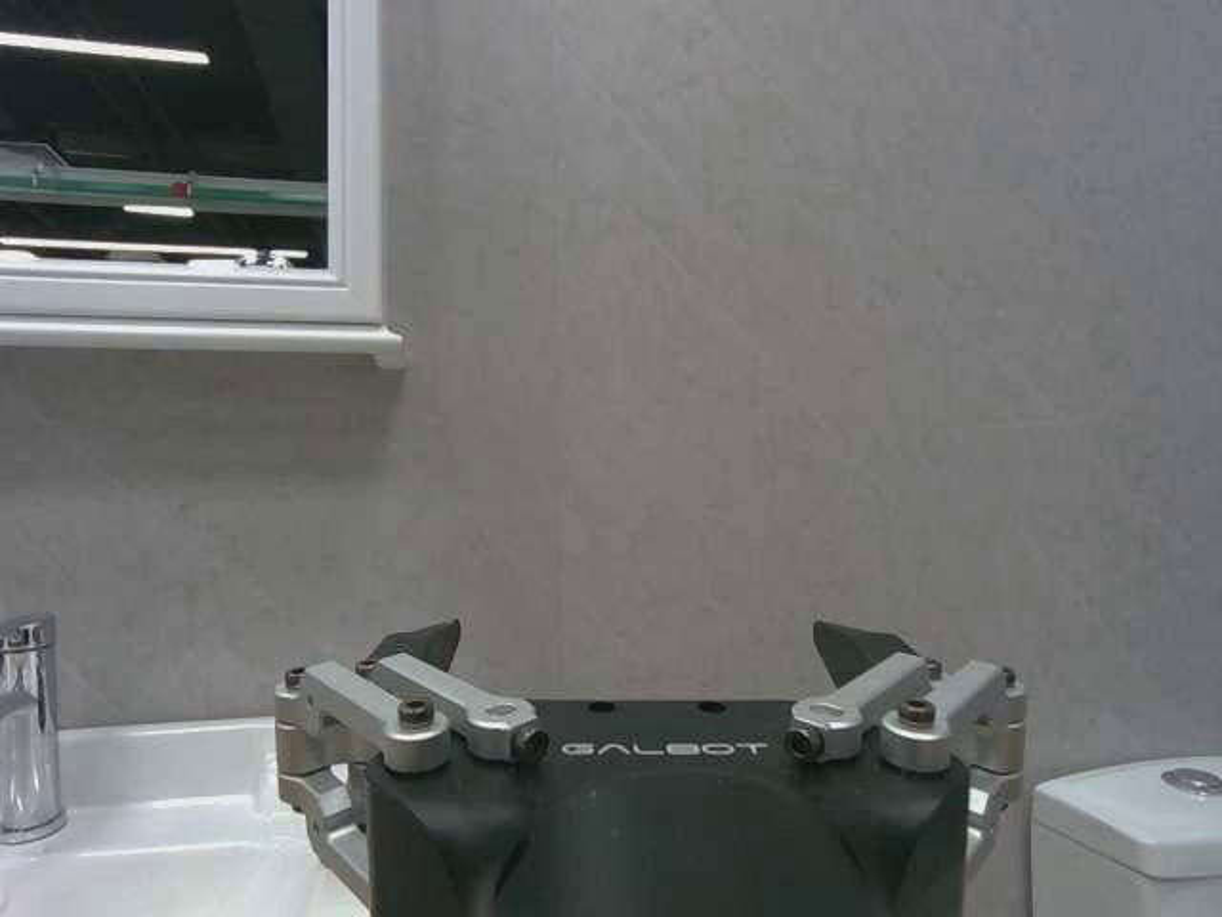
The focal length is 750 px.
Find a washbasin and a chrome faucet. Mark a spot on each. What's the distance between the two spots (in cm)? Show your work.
Washbasin: pixel (180, 830), depth ≈ 66.4 cm
Chrome faucet: pixel (31, 807), depth ≈ 64.4 cm
Offset across the image ≈ 12.2 cm
Depth offset = 66.4 - 64.4 = 2.0 cm
Distance = √(offset across the image² + depth offset²) = √(12.2² + 2.0²) = 12.4 cm
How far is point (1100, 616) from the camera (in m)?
0.970
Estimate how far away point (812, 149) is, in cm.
91.7
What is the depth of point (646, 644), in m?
0.850
